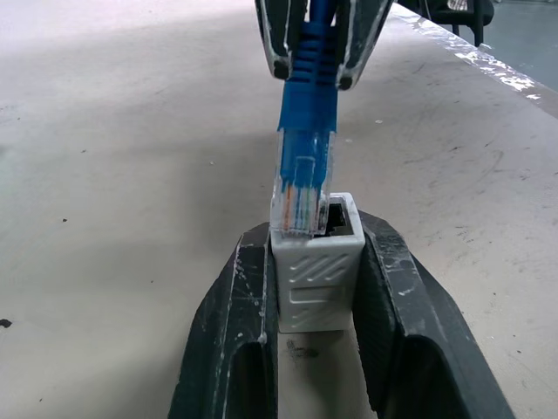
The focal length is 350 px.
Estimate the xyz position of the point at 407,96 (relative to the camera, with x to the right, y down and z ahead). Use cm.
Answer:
(7.0, -6.2, 18.6)

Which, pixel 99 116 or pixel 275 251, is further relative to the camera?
pixel 99 116

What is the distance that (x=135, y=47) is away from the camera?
0.808 feet

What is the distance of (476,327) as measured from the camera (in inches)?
3.61

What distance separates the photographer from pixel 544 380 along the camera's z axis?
0.269ft

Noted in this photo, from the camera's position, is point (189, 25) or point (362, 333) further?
point (189, 25)

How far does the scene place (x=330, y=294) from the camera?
0.08m

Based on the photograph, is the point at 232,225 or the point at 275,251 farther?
the point at 232,225

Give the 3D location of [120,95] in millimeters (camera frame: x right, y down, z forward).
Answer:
(-90, -66, 194)

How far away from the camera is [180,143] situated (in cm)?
15.8

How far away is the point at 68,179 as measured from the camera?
143 millimetres

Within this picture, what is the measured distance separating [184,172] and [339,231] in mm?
86

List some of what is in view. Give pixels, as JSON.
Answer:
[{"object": "flexible blue cable", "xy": [306, 95]}]

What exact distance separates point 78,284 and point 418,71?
21.2 centimetres

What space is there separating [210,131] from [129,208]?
0.06m

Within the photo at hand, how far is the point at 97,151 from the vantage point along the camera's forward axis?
15.7cm

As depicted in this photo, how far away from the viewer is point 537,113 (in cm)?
17.1

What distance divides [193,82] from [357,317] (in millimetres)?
175
